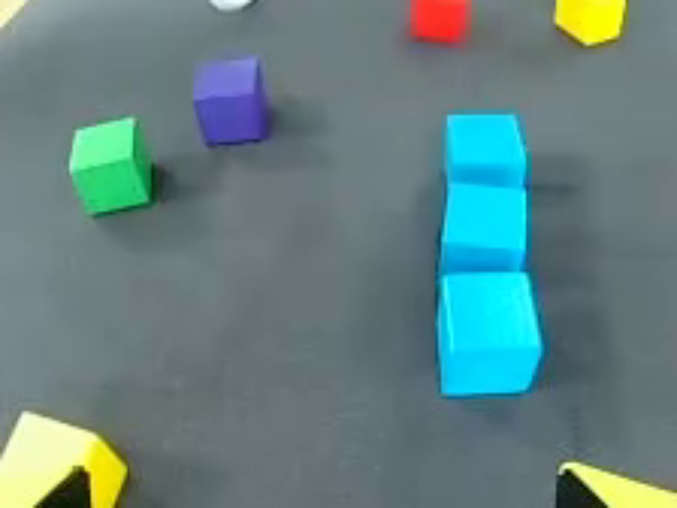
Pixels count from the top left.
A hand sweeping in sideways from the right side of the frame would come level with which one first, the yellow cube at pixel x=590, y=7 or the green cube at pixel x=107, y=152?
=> the yellow cube
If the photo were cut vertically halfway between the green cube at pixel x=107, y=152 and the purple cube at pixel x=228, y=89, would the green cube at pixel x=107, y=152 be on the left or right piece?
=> left
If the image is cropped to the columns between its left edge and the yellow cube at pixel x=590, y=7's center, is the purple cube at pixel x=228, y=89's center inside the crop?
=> yes
